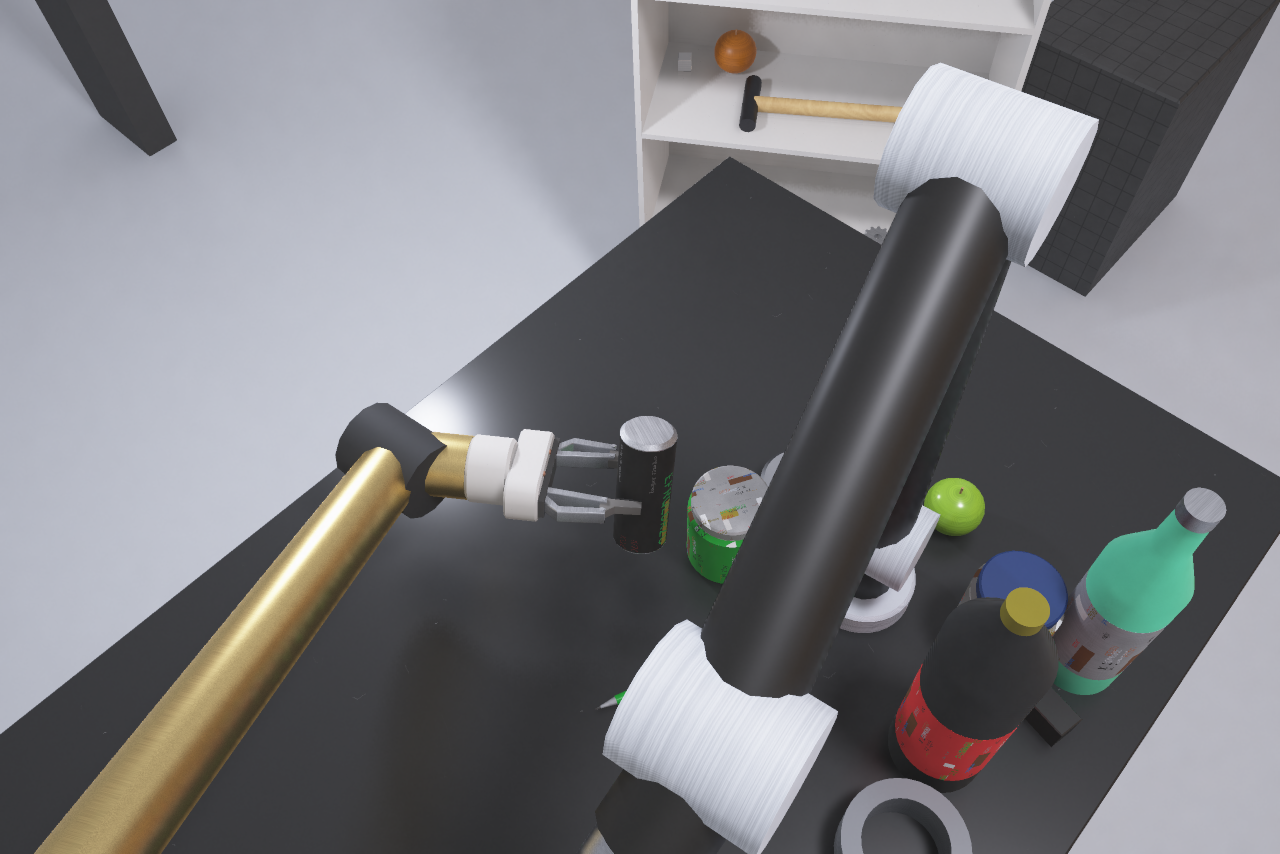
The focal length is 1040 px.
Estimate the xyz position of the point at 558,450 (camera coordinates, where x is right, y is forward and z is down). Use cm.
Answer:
(-8.0, 101.7, 2.3)

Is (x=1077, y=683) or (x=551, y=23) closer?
(x=1077, y=683)

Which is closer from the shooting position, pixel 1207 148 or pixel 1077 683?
pixel 1077 683

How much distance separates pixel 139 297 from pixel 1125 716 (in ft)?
6.604

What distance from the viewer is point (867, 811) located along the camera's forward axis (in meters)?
0.900

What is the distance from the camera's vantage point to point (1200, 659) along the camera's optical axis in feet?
5.512

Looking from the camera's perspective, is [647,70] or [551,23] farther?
[551,23]

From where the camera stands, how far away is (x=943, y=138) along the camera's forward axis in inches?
20.94

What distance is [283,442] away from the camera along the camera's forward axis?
196.9cm

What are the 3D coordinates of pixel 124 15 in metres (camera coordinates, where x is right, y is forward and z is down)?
(-1.372, 2.759, -1.096)

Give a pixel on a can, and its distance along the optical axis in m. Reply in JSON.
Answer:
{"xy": [645, 482], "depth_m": 0.952}

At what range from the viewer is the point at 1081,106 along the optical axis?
1846 millimetres

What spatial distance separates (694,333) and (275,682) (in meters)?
0.679

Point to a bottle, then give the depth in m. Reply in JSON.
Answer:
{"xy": [974, 689], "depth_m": 0.764}

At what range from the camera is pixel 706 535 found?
1.009 meters

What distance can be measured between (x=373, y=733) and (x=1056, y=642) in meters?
0.655

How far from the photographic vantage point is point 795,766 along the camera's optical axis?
0.473m

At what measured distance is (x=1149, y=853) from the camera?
4.977ft

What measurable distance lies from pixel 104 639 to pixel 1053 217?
1705 millimetres
